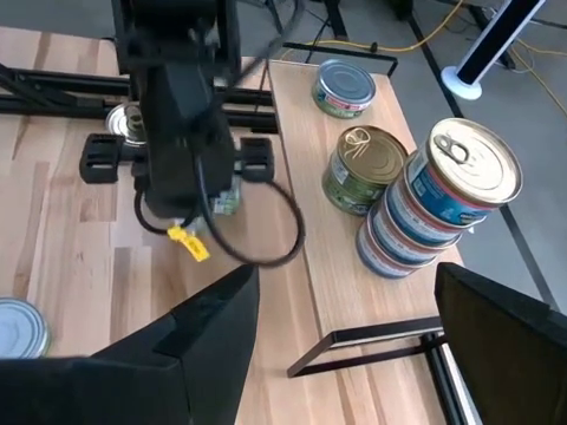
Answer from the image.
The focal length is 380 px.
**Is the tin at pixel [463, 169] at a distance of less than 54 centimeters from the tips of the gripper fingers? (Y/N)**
Y

